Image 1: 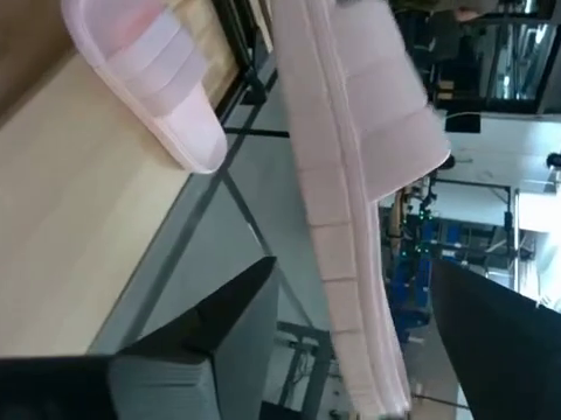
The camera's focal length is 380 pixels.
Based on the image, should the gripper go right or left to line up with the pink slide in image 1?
left
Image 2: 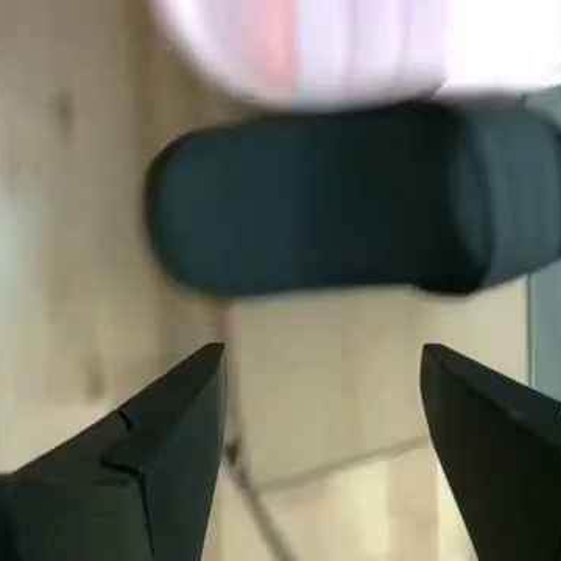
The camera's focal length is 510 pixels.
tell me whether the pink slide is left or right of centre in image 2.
right
